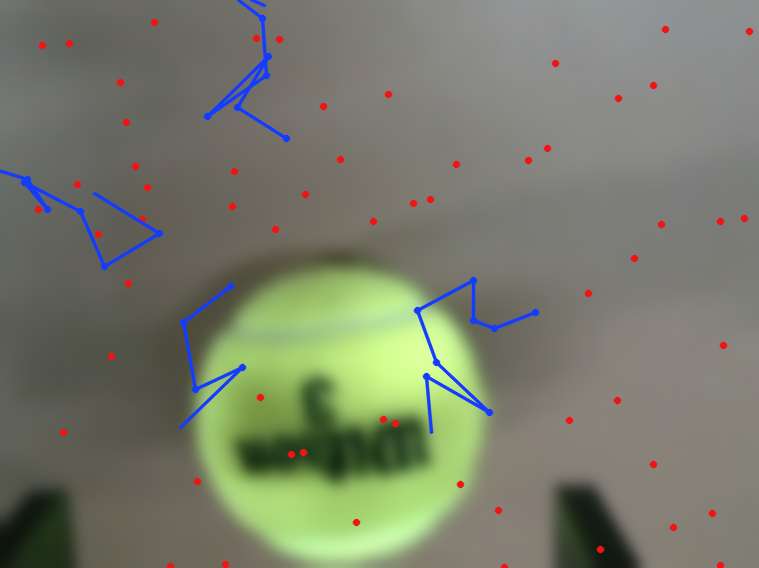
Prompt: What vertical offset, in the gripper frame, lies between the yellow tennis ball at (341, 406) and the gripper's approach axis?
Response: 0.7 inches up

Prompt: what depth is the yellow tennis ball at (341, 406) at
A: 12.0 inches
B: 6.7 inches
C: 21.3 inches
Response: B

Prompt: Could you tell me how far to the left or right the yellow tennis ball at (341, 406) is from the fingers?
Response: 0.2 inches to the right

